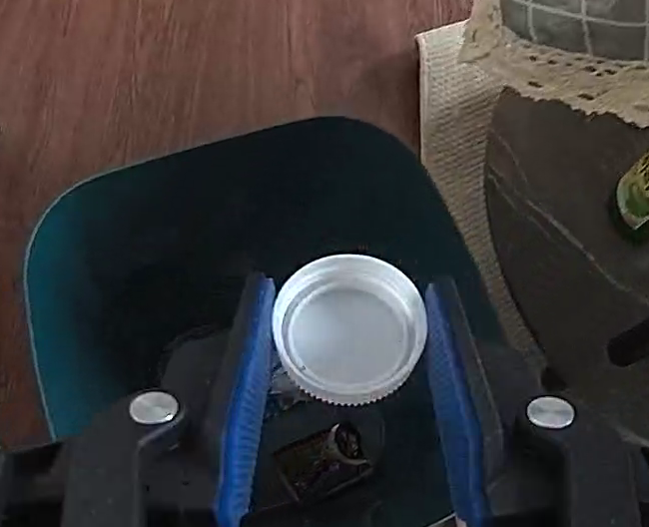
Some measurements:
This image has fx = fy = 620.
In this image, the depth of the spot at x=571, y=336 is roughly four hundred sixty-four millimetres.
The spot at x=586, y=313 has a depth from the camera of four hundred sixty-nine millimetres.
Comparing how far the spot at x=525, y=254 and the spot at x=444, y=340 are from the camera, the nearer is the spot at x=444, y=340.
